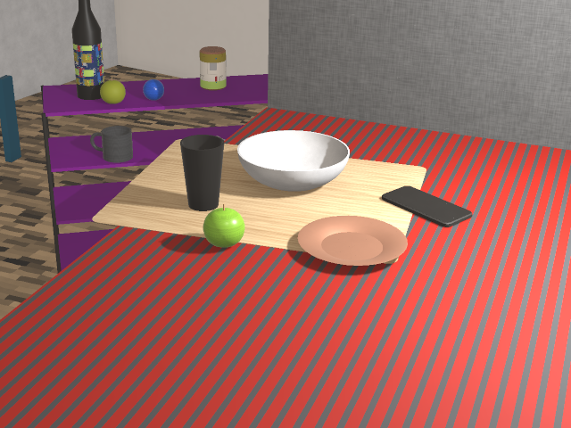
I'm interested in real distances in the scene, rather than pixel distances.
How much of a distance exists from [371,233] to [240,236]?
209mm

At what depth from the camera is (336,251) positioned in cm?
134.2

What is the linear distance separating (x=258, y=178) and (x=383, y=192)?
0.220 metres

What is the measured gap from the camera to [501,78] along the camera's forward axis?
1.787m

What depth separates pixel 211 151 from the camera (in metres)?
1.416

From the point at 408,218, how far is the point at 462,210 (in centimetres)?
9.3

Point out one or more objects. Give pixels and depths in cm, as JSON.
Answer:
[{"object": "phone", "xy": [427, 206], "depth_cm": 148.4}, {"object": "plate", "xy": [352, 240], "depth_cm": 137.5}]

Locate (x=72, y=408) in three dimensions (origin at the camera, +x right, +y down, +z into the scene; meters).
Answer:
(-0.237, 0.218, 0.998)

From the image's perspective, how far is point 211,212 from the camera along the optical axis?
1.339 metres

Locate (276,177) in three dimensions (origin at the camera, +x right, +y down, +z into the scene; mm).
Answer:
(-16, -60, 1487)

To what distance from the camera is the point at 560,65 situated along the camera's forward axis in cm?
173.7

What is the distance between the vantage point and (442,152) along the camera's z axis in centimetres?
173.4

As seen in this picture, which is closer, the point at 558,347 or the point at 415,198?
the point at 558,347

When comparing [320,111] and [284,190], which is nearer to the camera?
[284,190]

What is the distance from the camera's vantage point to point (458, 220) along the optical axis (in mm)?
1441

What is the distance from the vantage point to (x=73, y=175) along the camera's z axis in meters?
3.974

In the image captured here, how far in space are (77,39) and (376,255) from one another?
1347 mm

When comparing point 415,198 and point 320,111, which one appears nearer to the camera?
point 415,198
